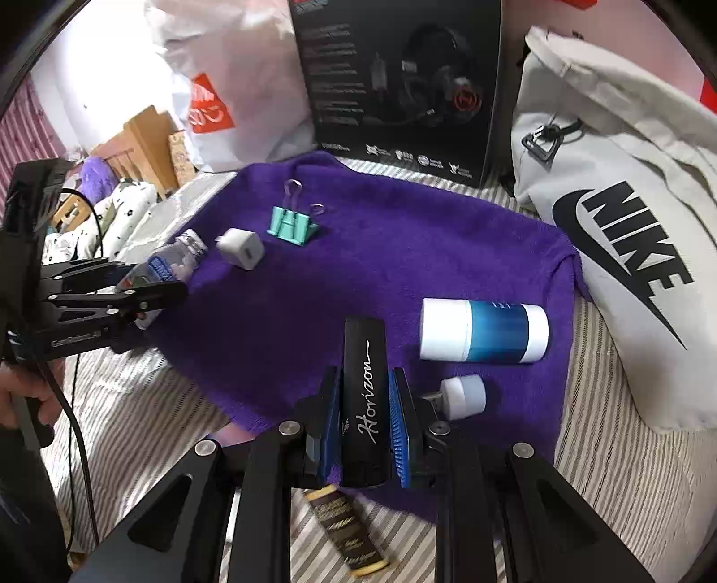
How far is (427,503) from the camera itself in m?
0.12

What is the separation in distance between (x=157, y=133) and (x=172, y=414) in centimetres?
82.2

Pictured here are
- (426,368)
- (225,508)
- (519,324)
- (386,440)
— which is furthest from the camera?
(426,368)

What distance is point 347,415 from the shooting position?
0.11 meters

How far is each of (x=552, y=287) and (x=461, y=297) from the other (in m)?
0.07

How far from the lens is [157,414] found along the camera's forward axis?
0.537 ft

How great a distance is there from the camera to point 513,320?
136 mm

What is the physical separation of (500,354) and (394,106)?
246mm

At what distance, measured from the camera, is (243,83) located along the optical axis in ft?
0.67

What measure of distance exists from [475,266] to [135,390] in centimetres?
31.0

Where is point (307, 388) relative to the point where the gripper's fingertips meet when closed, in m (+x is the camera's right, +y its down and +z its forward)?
(-0.036, 0.015, 0.035)

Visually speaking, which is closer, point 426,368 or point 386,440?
point 386,440

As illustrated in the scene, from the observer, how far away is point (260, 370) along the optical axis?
173 mm

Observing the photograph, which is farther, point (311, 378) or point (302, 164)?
point (302, 164)

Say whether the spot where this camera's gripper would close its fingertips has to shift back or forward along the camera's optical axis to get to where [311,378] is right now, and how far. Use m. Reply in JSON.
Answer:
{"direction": "forward", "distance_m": 0.038}

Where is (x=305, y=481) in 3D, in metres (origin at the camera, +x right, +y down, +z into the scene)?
(-0.016, 0.048, 0.063)

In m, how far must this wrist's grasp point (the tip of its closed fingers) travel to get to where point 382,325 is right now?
0.03

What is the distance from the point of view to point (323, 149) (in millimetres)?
314

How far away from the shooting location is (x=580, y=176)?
0.14 meters

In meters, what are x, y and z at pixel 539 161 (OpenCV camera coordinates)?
(0.149, -0.121, 0.176)

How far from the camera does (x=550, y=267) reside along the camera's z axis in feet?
0.53

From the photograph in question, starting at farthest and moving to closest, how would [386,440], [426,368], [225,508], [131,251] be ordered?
1. [131,251]
2. [426,368]
3. [386,440]
4. [225,508]

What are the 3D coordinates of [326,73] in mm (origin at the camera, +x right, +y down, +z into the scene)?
(-41, -247, 216)

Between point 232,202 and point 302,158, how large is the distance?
3.44 inches

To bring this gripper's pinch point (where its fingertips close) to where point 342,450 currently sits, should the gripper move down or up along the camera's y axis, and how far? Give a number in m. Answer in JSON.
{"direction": "down", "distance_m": 0.022}

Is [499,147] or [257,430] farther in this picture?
[499,147]

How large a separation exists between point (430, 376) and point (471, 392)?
3.3cm
